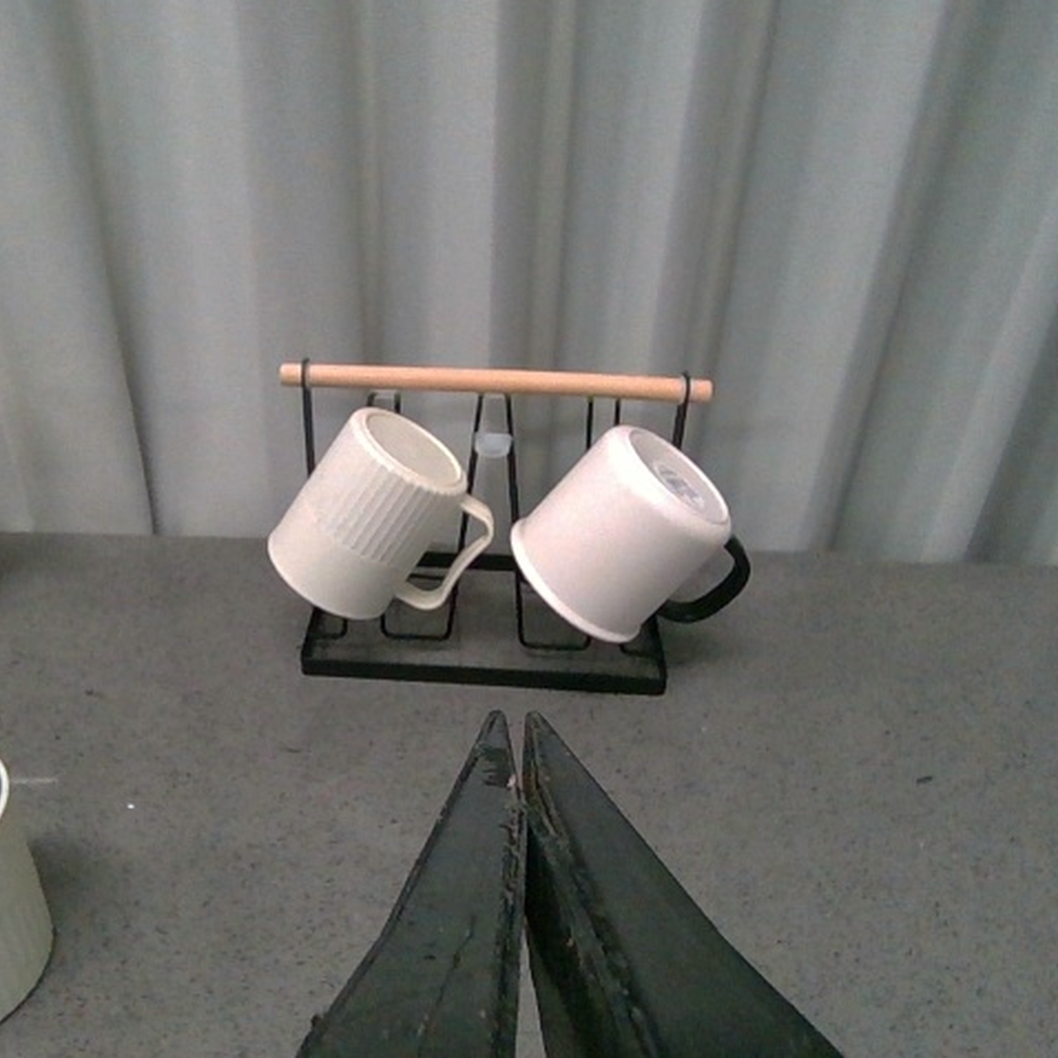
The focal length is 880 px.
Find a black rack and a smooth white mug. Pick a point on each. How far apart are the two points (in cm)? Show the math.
Black rack: pixel (519, 642), depth ≈ 57.0 cm
Smooth white mug: pixel (631, 521), depth ≈ 44.6 cm
Difference in the image plane ≈ 8.8 cm
Depth difference = 57.0 − 44.6 = 12.4 cm
Total distance = √(difference in the image plane² + depth difference²) = √(8.8² + 12.4²) = 15.2 cm
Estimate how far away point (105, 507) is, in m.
0.684
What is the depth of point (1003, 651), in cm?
57.0
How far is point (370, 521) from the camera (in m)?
0.469
